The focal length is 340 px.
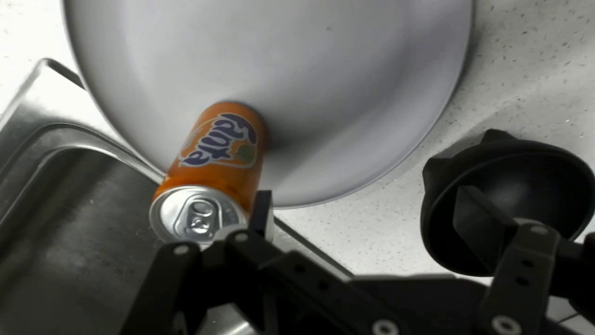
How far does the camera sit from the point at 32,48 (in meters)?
0.242

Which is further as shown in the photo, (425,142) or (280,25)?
(425,142)

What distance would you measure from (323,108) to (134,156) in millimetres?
166

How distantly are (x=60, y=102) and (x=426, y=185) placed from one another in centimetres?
29.7

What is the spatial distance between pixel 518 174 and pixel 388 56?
0.150 meters

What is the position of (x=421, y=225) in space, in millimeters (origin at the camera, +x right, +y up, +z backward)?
(91, -47, -256)

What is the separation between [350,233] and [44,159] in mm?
288

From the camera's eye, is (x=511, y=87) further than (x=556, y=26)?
Yes

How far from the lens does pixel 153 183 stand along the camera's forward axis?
12.89 inches

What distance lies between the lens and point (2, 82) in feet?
0.839

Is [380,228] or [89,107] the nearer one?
[89,107]

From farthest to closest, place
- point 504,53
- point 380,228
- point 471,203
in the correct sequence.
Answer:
point 380,228 → point 504,53 → point 471,203

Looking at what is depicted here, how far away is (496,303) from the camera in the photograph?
0.245 ft

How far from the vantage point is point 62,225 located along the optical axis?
1.630ft

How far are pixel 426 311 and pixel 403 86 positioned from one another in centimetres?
20.0

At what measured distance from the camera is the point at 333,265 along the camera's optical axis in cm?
36.7

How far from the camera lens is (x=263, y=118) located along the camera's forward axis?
0.876 feet

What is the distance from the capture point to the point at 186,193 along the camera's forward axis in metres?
0.179

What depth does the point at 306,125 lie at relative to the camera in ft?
0.888

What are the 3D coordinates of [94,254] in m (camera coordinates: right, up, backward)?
(-0.324, -0.143, -0.534)

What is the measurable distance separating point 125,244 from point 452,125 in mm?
492

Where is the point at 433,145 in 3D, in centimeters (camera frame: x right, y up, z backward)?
(11.2, 1.5, -28.7)

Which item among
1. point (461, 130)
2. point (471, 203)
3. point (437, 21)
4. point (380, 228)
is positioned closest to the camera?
point (471, 203)
